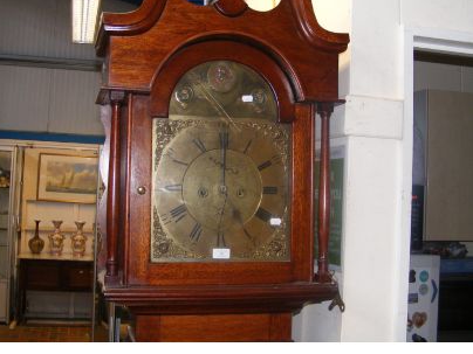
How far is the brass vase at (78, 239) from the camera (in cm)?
627.3
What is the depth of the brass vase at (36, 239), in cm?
627.7
